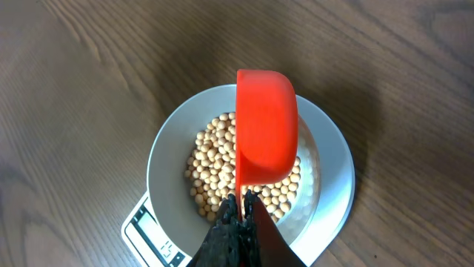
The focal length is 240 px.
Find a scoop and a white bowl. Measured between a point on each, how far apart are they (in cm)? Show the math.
Scoop: pixel (265, 97), depth: about 10.3 cm
White bowl: pixel (185, 226), depth: about 17.6 cm
Gap across the image: about 9.8 cm
Depth gap = 17.6 - 10.3 = 7.3 cm
Straight-line distance = sqrt(gap across the image^2 + depth gap^2) = sqrt(9.8^2 + 7.3^2) = 12.2 cm
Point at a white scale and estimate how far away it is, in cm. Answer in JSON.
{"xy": [150, 245], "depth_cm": 23.5}
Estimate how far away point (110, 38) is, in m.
0.339
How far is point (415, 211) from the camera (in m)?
0.193
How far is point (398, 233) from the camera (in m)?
0.193
